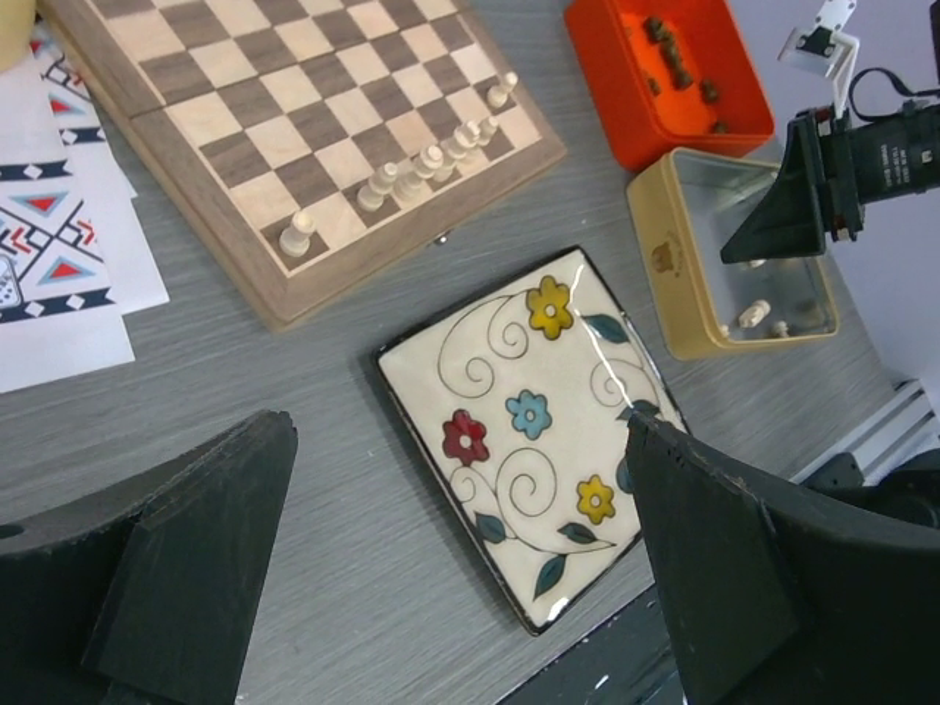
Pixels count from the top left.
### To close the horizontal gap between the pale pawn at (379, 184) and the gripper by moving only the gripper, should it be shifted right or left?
left

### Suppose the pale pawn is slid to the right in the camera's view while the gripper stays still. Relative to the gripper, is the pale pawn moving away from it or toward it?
toward it

